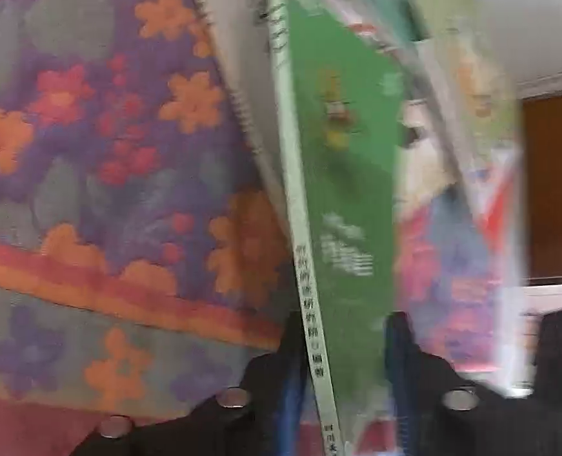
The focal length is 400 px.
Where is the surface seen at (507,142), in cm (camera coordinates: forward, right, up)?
(39.3, 25.5, 10.0)

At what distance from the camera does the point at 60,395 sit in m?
0.11

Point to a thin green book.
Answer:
[345,152]

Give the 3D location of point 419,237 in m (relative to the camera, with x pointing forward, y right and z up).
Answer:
(0.270, 0.098, -0.007)

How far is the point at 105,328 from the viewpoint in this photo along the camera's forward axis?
12.9 cm

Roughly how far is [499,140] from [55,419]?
426mm

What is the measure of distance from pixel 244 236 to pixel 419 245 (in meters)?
0.15

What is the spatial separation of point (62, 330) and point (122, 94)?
0.296 feet

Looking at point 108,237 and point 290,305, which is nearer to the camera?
point 108,237

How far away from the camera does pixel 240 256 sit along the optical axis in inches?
6.78

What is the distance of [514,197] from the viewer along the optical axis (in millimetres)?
492

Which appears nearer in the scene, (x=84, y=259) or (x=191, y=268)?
(x=84, y=259)

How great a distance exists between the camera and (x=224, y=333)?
16.3 cm

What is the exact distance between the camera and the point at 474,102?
31.6cm

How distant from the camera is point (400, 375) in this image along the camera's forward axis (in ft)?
0.30

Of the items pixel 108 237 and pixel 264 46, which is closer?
pixel 108 237

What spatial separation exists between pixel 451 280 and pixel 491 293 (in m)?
0.10

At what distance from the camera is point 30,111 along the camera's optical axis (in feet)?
0.38
